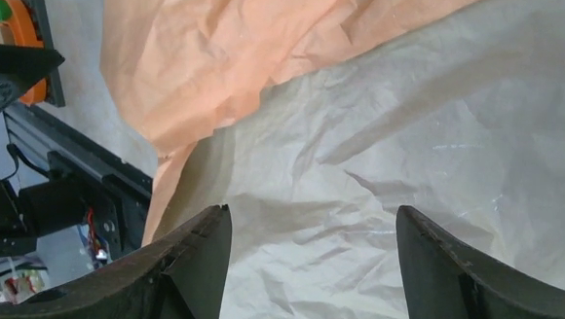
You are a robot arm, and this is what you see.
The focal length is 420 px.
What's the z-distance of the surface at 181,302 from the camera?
3.9in.
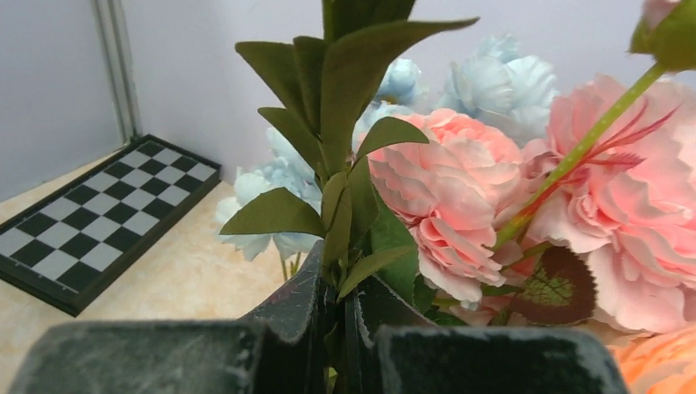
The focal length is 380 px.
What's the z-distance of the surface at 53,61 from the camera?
23.3in.
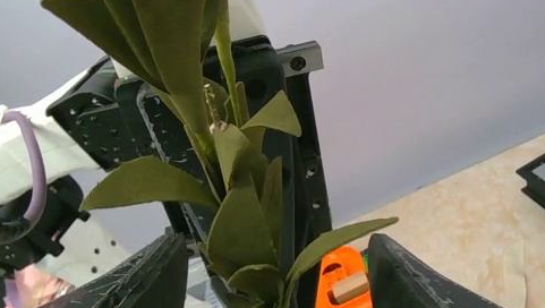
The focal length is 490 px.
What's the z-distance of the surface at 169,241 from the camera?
5.3in.
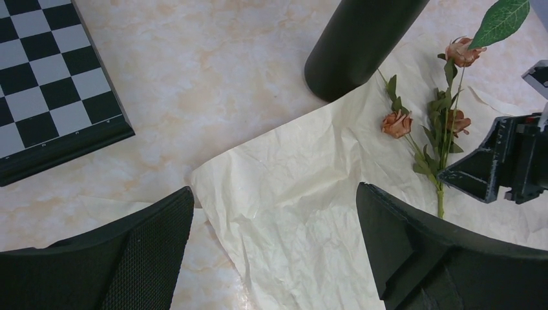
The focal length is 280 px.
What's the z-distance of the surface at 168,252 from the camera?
4.4in.
